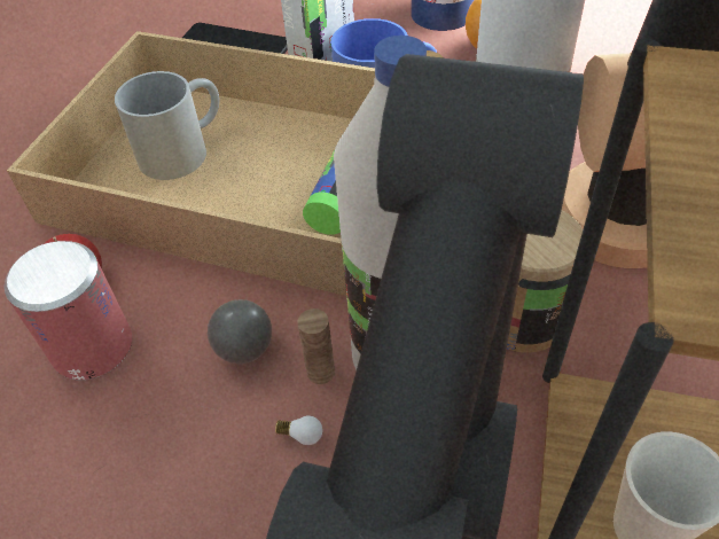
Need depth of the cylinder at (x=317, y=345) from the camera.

59.0 cm

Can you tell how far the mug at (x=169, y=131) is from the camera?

76.5 cm

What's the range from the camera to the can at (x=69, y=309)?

57.5 cm

